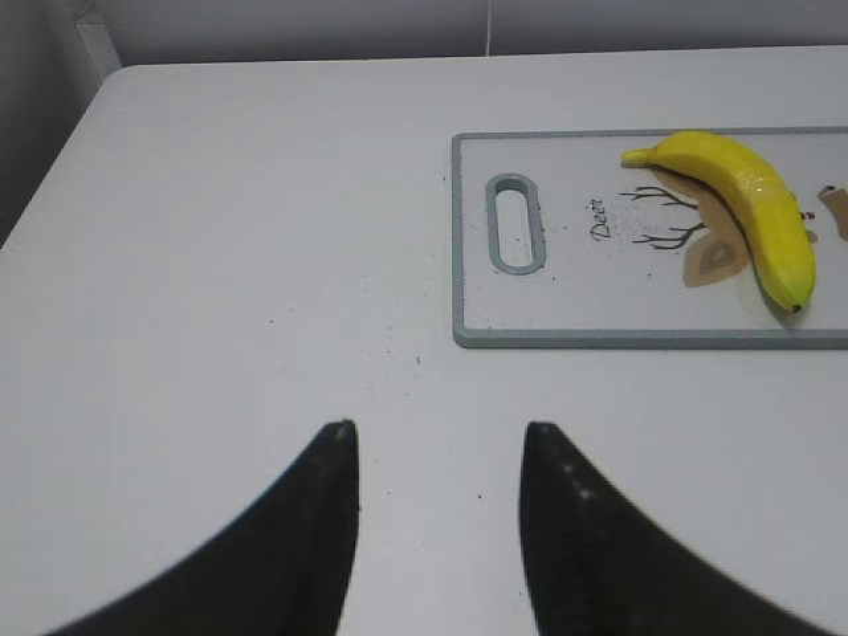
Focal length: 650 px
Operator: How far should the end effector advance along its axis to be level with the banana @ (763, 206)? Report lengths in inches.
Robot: 14 in
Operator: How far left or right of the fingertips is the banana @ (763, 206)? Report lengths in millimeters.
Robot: Right 228 mm
